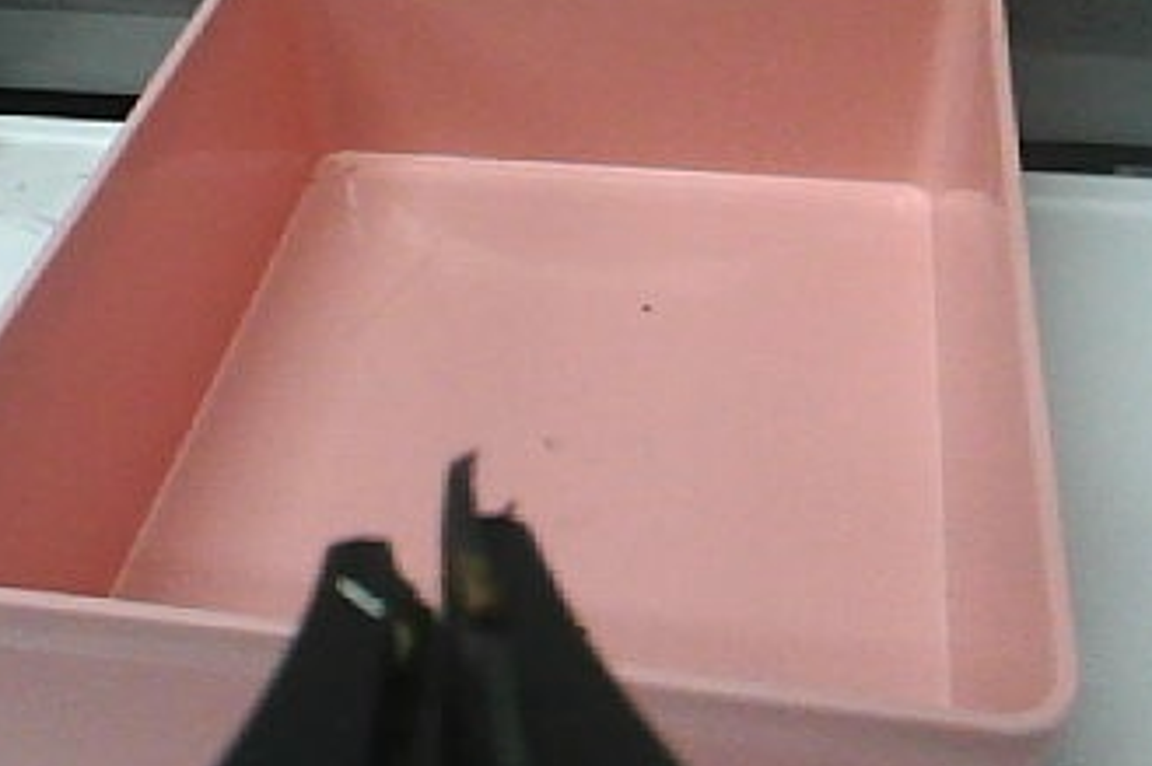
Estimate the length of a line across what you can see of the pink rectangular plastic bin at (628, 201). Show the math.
True size ≈ 23.5 cm
Opposite edges: (0, 319), (1047, 466)
Size in the image = √((1047 - 0)² + (466 - 319)²) = 1057 px
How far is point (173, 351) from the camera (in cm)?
50.3
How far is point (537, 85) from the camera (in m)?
0.60
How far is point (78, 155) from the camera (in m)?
0.66
